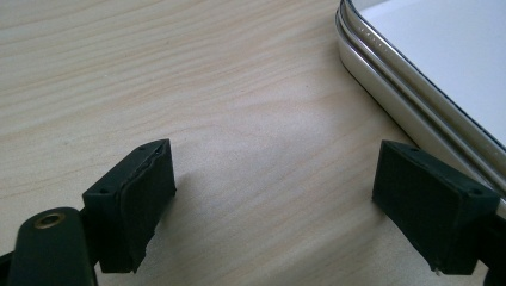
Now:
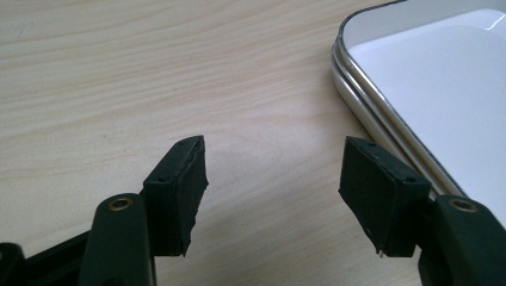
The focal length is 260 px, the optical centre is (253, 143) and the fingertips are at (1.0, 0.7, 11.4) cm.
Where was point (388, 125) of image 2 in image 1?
[419, 101]
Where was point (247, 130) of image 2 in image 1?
[241, 122]
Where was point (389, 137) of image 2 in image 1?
[421, 116]
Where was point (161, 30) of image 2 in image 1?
[130, 13]
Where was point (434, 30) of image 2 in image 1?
out of view
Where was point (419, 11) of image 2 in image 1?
out of view
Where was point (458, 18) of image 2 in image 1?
out of view
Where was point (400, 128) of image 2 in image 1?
[437, 103]
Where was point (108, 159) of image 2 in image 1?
[70, 171]
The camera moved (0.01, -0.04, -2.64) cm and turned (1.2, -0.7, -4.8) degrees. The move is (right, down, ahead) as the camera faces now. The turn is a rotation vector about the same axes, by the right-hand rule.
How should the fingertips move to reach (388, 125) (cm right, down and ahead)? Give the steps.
Match in image 1: (419, 101)
Lens distortion: small
Corrected for the turn = (419, 101) rotated by (-1.2, 0.7, 4.8) degrees = (426, 120)
Shift in x = 426 − 388 = 38 px
Pixels from centre = 426 − 253 = 173 px
Depth = (focal length × move right − pixels from centre × move ahead) / shift = (260 × 0.01 − 173 × (-2.64)) / 38 = (2.6 − (-456.72)) / 38 = 459.32 / 38 = 12.1 cm
Right of the camera = (x − centre x) × depth / focal length = (388 − 253) × 12.1 / 260 = 6.3 cm
Down from the camera = (y − centre y) × depth / focal length = (125 − 143) × 12.1 / 260 = -0.8 cm
From the fingertips = (right, down, depth) − fingertips = (6.3, -0.8, 12.1) − (1.0, 0.7, 11.4) = (5.3, -1.5, 0.7) cm
Would the fingertips close on that exact spot? no
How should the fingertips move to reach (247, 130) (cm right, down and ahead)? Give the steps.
Match in image 1: (241, 122)
Lens distortion: small
Corrected for the turn = (241, 122) rotated by (-1.2, 0.7, 4.8) degrees = (246, 127)
Shift in y = 127 − 130 = -3 px, too small to triangulate
Depth by eye ≈ 14.5 cm
Right of the camera = (x − centre x) × depth / focal length = (247 − 253) × 14.5 / 260 = -0.3 cm
Down from the camera = (y − centre y) × depth / focal length = (130 − 143) × 14.5 / 260 = -0.7 cm
From the fingertips = (right, down, depth) − fingertips = (-0.3, -0.7, 14.5) − (1.0, 0.7, 11.4) = (-1.3, -1.4, 3.1) cm
Would the fingertips close on that exact spot? no
